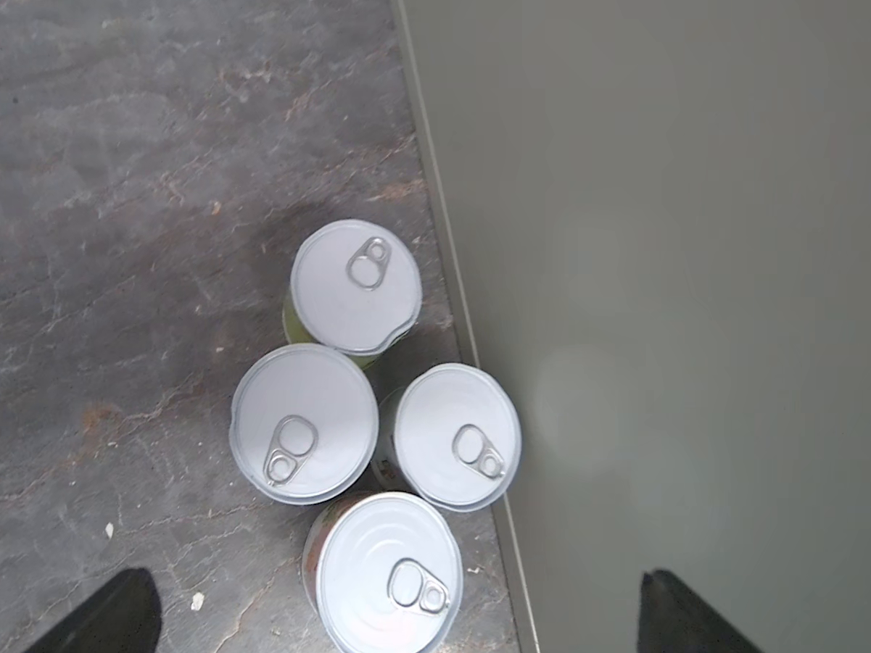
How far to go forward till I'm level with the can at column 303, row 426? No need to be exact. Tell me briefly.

Approximately 5 inches.

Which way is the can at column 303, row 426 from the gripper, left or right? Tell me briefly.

Looks like left.

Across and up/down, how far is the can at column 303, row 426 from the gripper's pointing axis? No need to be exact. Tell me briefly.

You'd move 2 inches to the left and 3 inches down.

